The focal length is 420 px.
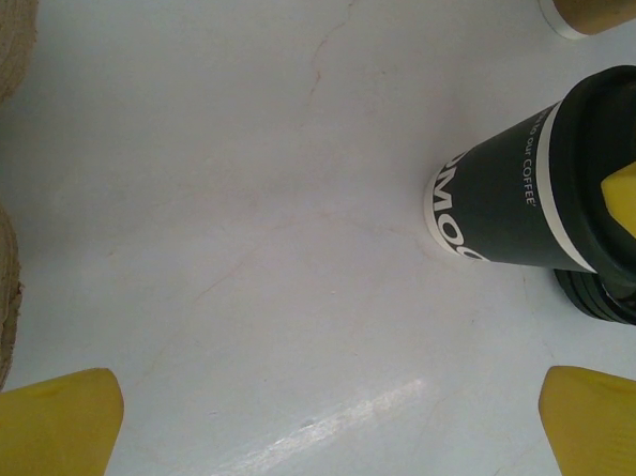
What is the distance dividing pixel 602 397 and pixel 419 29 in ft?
0.820

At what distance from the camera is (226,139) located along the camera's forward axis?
0.216 metres

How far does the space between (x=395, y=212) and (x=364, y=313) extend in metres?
0.062

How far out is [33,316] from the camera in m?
0.181

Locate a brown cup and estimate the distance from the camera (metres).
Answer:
(601, 4), 0.270 metres

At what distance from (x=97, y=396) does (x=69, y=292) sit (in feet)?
0.390

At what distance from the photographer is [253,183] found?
8.64 inches

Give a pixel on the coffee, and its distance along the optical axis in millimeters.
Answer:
(504,197), 189 millimeters

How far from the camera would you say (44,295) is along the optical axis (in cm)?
18.3

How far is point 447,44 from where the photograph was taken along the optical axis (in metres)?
0.272

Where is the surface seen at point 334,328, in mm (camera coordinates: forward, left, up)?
(231, -9, -50)

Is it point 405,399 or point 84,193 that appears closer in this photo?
point 84,193

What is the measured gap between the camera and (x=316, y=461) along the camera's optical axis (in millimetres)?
222

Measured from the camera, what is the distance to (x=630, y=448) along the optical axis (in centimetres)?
6.8

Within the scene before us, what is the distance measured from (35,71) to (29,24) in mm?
51

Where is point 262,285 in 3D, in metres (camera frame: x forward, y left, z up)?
(0.218, 0.028, -0.024)

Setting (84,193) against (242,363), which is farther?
(242,363)

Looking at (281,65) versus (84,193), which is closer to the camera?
(84,193)

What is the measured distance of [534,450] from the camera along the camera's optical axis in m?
0.276
